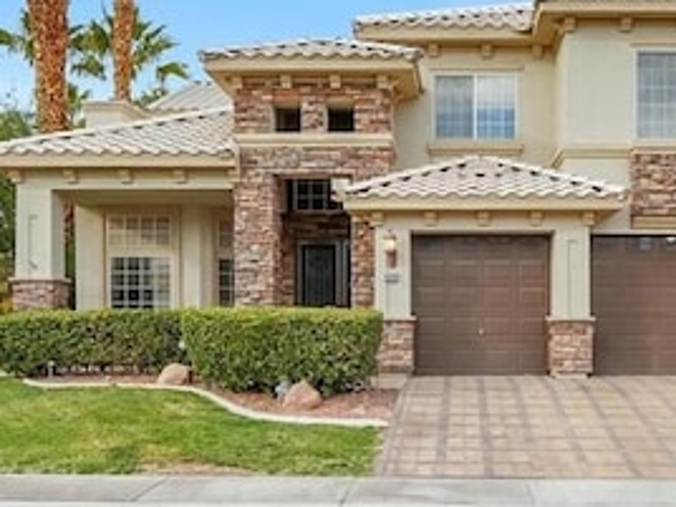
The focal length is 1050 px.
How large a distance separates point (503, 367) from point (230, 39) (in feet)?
28.0

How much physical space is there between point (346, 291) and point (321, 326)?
6.27 m

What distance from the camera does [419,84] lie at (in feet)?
67.2

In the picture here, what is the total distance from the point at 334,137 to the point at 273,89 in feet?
4.84

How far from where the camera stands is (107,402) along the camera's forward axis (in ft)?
52.0

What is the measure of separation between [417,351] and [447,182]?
9.80 ft

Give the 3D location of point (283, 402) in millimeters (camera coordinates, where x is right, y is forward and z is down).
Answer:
(-738, 15543, 2124)

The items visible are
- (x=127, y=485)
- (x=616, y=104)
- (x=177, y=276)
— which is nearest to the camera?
(x=127, y=485)

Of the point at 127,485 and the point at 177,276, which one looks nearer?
the point at 127,485

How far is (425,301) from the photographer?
18399mm

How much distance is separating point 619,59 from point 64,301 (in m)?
11.5

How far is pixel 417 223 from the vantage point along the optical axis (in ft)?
59.6

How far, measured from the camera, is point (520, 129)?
2073 cm

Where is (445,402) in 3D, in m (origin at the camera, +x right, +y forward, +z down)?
(1.59, 15.57, 2.19)

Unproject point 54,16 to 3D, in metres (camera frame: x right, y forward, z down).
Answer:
(-6.99, 27.25, -5.95)

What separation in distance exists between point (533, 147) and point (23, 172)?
9.80 metres

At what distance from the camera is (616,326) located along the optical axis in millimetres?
18357

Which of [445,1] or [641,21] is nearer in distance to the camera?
[641,21]

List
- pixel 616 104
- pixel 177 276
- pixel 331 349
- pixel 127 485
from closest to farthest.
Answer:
pixel 127 485, pixel 331 349, pixel 616 104, pixel 177 276

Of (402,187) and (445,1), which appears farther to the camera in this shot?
(445,1)

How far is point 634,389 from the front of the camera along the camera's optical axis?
16578 millimetres

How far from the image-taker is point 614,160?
737 inches

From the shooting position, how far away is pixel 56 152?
2062cm
